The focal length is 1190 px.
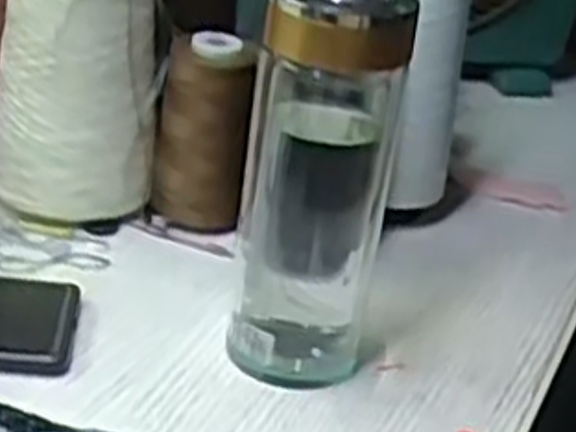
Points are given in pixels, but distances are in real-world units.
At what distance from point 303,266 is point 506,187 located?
20.0cm

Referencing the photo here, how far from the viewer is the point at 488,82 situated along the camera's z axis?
37.05 inches

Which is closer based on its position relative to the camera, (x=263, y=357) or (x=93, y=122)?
(x=263, y=357)

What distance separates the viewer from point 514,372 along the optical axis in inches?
24.10

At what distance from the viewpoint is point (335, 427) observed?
55.2 centimetres

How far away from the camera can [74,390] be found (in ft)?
1.803

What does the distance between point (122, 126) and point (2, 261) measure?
0.329 feet

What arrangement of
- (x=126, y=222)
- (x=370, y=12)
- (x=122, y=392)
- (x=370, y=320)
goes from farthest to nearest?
(x=126, y=222) > (x=370, y=320) > (x=122, y=392) > (x=370, y=12)

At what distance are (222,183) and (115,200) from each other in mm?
62

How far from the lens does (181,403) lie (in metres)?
0.548

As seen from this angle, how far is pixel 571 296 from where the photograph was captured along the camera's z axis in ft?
2.272

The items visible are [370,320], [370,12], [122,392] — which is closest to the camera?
[370,12]

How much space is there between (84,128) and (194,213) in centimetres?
8.3

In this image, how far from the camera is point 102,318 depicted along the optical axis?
0.605m

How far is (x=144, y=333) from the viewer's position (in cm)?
60.1

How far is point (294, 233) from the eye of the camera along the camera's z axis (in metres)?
0.641

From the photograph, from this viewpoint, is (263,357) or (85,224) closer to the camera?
(263,357)

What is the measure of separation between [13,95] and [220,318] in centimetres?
17.6

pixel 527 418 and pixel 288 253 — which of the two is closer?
pixel 527 418

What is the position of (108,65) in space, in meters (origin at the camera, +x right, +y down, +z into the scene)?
(-0.098, -0.082, 0.644)

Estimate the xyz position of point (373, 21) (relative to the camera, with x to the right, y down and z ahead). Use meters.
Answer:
(0.035, -0.078, 0.482)

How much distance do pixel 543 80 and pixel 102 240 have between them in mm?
443

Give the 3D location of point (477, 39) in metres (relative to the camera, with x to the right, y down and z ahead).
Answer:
(0.139, -0.130, 0.883)
